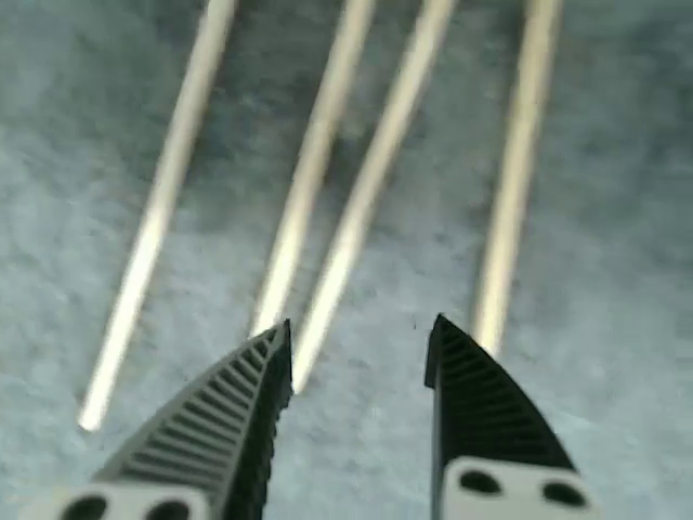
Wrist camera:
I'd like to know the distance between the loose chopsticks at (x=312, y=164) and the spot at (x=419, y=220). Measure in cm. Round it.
Straight line: 4 cm.

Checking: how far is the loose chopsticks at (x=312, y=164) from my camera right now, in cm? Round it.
Its depth is about 17 cm.

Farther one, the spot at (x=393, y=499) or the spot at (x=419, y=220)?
The spot at (x=393, y=499) is farther.

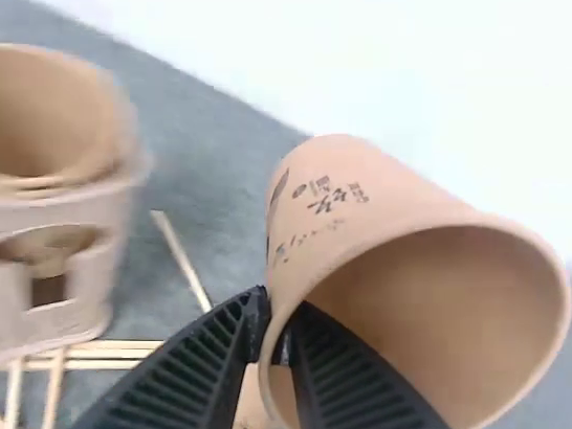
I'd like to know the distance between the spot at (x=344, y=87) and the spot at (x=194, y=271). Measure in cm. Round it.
Straight line: 24 cm.

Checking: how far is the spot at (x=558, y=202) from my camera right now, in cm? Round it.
Its depth is about 52 cm.

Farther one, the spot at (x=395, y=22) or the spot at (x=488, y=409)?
The spot at (x=395, y=22) is farther.

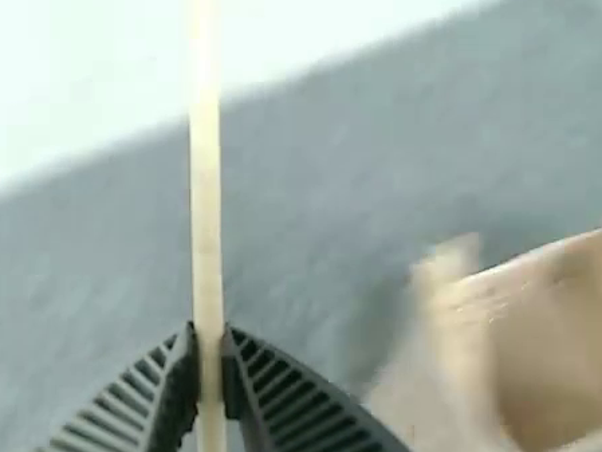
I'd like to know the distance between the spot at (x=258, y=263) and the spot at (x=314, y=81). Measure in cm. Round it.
Straight line: 16 cm.

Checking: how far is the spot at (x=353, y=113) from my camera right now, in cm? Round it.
Its depth is about 44 cm.

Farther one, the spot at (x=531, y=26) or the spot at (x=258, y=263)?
The spot at (x=531, y=26) is farther.

